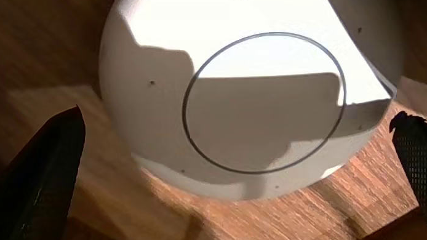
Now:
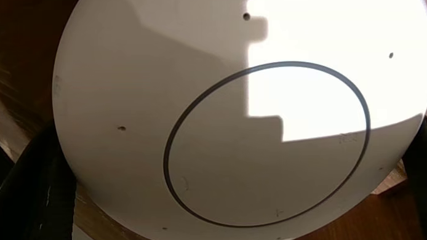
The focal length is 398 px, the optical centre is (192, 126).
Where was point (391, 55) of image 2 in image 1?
moved
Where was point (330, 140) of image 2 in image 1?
moved
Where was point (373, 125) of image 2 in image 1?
moved
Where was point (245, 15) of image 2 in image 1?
moved
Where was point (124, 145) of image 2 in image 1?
moved
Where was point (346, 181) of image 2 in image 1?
on the gripper
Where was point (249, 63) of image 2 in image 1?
moved
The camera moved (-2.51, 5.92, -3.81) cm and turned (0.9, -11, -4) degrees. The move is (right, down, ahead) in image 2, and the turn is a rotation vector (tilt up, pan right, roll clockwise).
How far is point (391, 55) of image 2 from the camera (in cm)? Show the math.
Match in image 1: it moved, so can't triangulate
Depth ≈ 7.9 cm
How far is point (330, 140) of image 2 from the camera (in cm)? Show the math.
Match in image 1: it moved, so can't triangulate
Depth ≈ 8.4 cm
